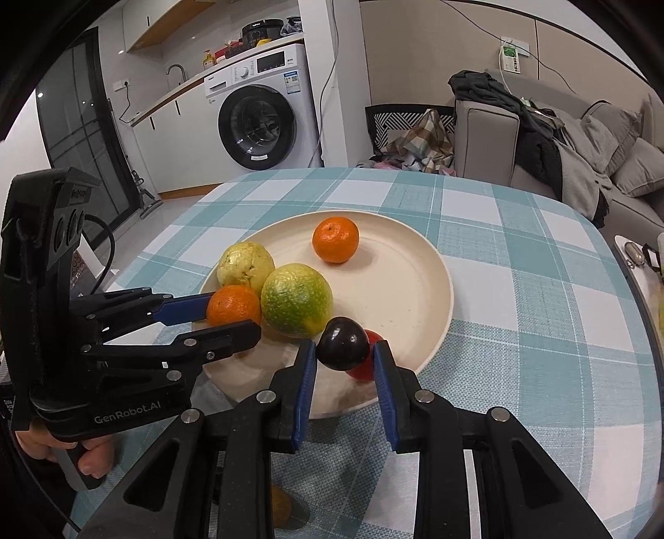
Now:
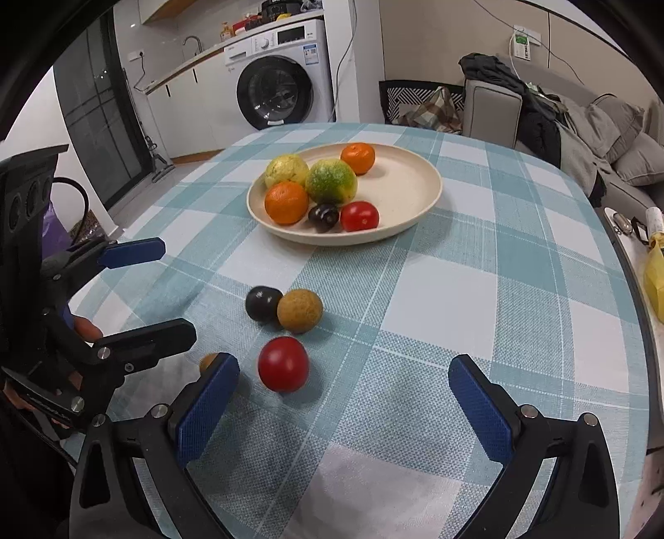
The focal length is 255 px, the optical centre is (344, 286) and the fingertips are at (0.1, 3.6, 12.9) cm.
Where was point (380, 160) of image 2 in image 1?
[366, 237]
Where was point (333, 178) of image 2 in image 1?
[294, 305]
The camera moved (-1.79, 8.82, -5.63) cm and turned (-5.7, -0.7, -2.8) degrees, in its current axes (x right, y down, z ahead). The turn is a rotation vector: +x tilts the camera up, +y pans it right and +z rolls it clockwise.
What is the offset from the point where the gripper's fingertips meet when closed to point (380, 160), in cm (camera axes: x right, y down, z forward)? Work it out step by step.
Same point in image 1: (366, 237)
Lens distortion: too large to triangulate
Estimated depth ≈ 29.1 cm
Right of the camera ≈ 4.5 cm
Down from the camera ≈ -16.0 cm
From the fingertips = (right, down, depth) − fingertips = (4.5, -16.0, 29.1) − (0.1, 3.6, 12.9) = (4.4, -19.6, 16.2) cm
Between the fingers? no
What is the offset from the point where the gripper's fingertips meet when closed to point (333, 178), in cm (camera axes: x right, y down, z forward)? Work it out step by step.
Same point in image 1: (294, 305)
Lens distortion: too large to triangulate
Estimated depth ≈ 20.3 cm
Right of the camera ≈ -0.9 cm
Down from the camera ≈ -9.3 cm
From the fingertips = (right, down, depth) − fingertips = (-0.9, -9.3, 20.3) − (0.1, 3.6, 12.9) = (-1.0, -12.9, 7.4) cm
Between the fingers? no
